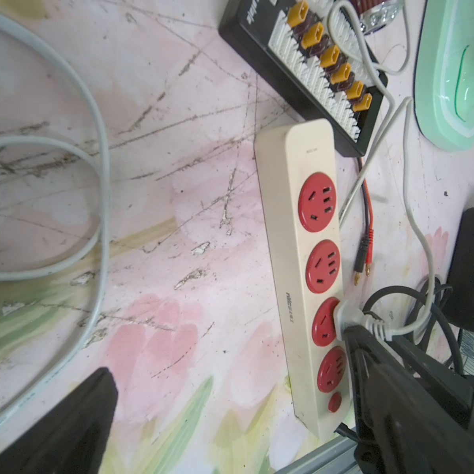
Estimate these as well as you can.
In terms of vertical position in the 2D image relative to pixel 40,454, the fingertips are further up.
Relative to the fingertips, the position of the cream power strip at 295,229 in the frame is higher.
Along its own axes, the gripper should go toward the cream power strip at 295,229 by 34 millimeters to the right and 11 millimeters up.
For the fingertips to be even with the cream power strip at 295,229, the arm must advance 92 millimeters.
